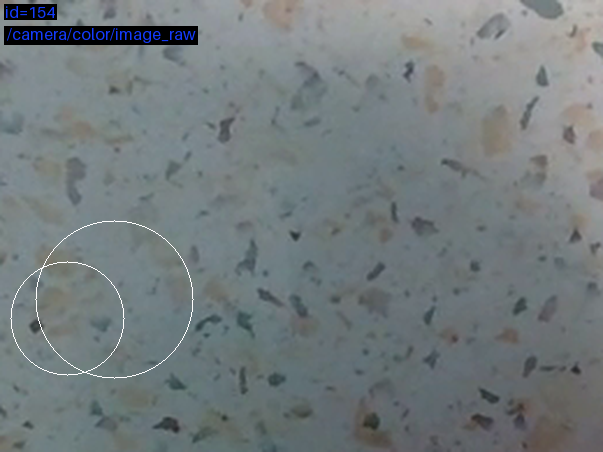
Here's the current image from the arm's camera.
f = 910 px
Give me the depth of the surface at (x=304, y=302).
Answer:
0.103 m.
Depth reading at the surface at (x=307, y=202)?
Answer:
0.102 m.
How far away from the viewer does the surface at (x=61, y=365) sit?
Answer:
0.107 m.
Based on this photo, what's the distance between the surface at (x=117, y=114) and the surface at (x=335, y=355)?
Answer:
0.035 m.
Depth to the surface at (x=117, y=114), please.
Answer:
0.103 m.
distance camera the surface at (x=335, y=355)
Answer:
0.104 m.
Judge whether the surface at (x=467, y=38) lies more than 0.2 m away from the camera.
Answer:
No.
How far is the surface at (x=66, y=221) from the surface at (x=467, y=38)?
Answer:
0.048 m.
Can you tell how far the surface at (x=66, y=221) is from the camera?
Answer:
0.105 m.
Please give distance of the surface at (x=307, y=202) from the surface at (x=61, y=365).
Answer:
0.033 m.
